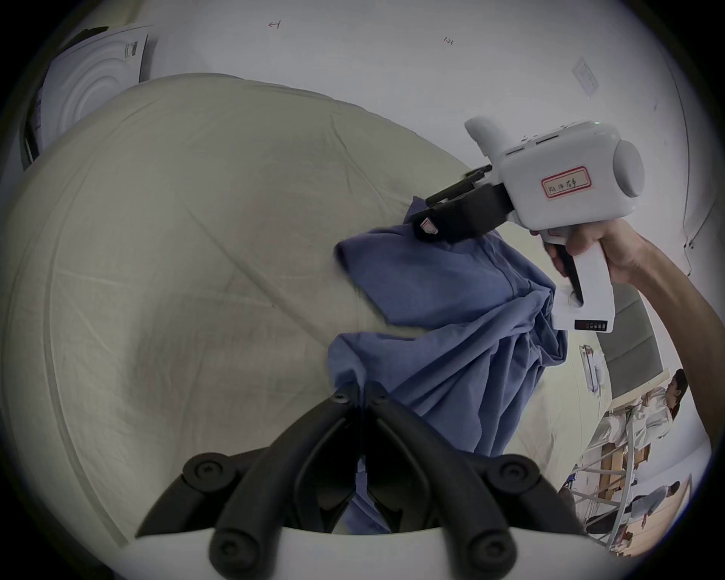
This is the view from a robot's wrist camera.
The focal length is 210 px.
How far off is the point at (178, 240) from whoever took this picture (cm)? 10.8 cm
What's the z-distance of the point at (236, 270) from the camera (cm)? 11.9 cm
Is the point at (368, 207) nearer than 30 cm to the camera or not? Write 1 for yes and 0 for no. 1
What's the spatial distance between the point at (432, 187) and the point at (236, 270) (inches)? 13.5 in
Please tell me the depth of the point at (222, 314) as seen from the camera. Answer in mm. 104 mm
